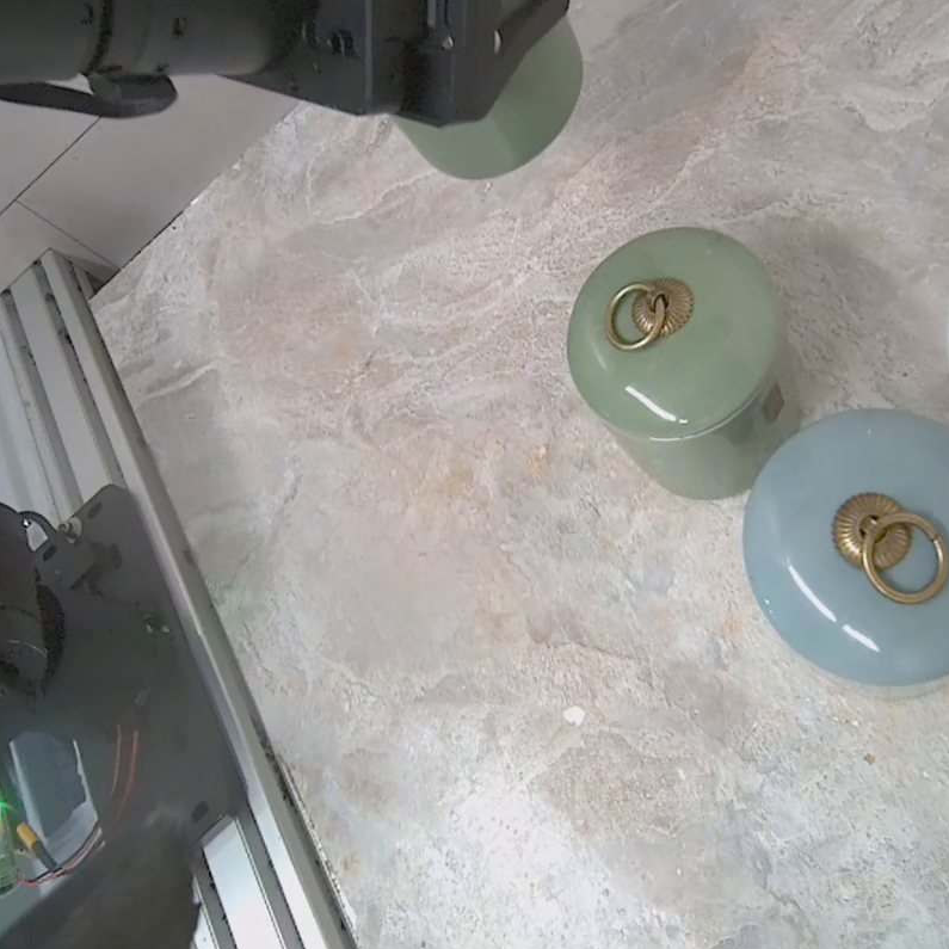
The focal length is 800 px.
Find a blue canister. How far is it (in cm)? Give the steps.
Position in the image: (883, 518)
Endpoints: (841, 675), (926, 419)
Span in the image = sqrt((926 - 841)^2 + (675 - 419)^2) = 270 px
Real span: about 7.6 cm
Distance = focal length * real span / span in the image = 800 * 7.6 / 270 = 22.5 cm
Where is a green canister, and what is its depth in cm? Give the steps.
Position in the image: (676, 319)
Endpoints: (612, 429), (774, 290)
Span in the image = sqrt((774 - 612)^2 + (429 - 290)^2) = 213 px
Real span: about 7.5 cm
Distance = focal length * real span / span in the image = 800 * 7.5 / 213 = 28.2 cm
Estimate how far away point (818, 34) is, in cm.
42.4
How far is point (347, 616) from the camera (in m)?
0.404
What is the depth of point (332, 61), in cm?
24.5
